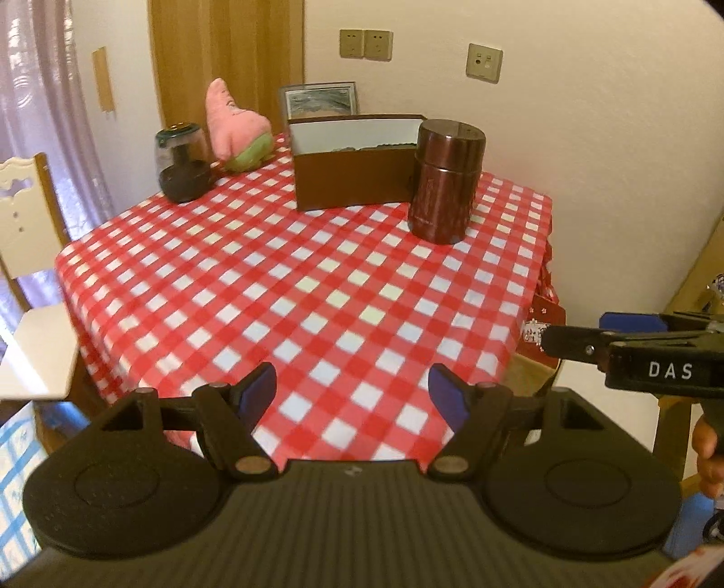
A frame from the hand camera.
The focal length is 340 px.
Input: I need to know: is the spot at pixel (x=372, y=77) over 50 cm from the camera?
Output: Yes.
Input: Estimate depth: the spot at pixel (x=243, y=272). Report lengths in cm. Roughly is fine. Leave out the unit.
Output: 50
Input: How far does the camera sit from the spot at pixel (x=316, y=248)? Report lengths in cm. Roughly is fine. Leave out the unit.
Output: 55
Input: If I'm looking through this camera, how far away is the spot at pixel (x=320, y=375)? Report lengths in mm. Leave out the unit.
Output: 373
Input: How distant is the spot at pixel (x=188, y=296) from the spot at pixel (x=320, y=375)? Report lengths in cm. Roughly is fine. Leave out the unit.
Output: 24
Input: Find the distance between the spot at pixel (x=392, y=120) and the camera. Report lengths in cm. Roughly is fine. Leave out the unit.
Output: 77
